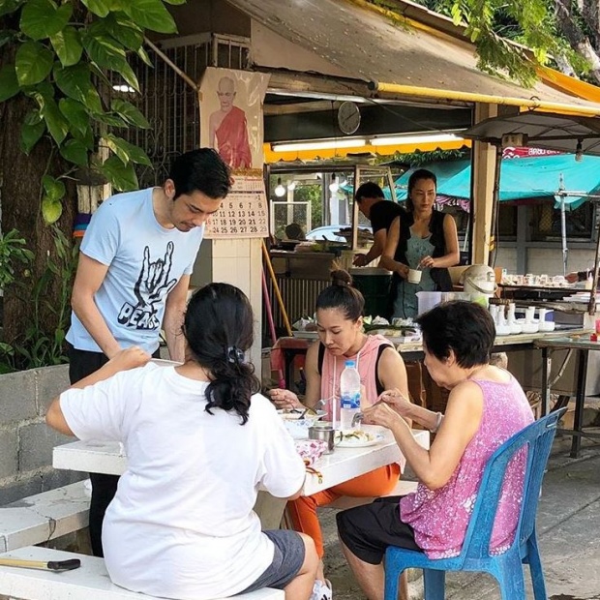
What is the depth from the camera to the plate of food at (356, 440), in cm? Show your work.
Edge pixels: (334, 439), (383, 438)
True size parallel to the image plane ≈ 17.4 cm
Size in pixels = √((383 − 334)² + (439 − 438)²) = 49 px
Focal length ≈ 970 px
Distance = focal length × true size ÷ size in pixels = 970 × 17.4 ÷ 49 = 344.4 cm
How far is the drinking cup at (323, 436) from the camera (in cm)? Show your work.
Edge pixels: (329, 422), (329, 452)
True size parallel to the image plane ≈ 10.8 cm
Size in pixels = 452 − 422 = 30 px
Distance = focal length × true size ÷ size in pixels = 970 × 10.8 ÷ 30 = 349.2 cm
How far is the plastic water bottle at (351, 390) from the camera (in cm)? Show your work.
Edge pixels: (350, 359), (350, 429)
True size parallel to the image plane ≈ 27.1 cm
Size in pixels = 429 − 359 = 70 px
Distance = focal length × true size ÷ size in pixels = 970 × 27.1 ÷ 70 = 375.5 cm
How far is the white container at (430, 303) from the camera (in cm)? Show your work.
Edge pixels: (416, 294), (443, 294)
True size parallel to the image plane ≈ 18.4 cm
Size in pixels = 443 − 416 = 27 px
Distance = focal length × true size ÷ size in pixels = 970 × 18.4 ÷ 27 = 661.0 cm
